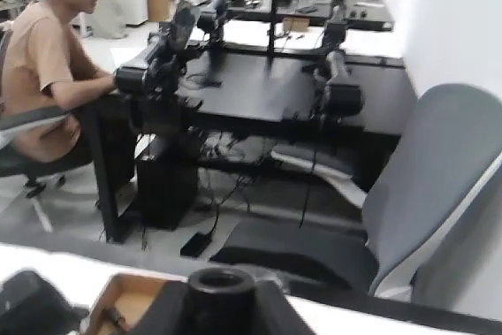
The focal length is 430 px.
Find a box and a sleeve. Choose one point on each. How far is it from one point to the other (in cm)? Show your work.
Box: at (132, 293), depth: about 71.5 cm
Sleeve: at (49, 53), depth: about 148.2 cm
Offset across the image: about 77.1 cm
Depth offset = 148.2 - 71.5 = 76.7 cm
Distance = sqrt(offset across the image^2 + depth offset^2) = sqrt(77.1^2 + 76.7^2) = 108.8 cm
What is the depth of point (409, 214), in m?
0.926
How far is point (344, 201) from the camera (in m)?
2.249
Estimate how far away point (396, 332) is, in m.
0.664
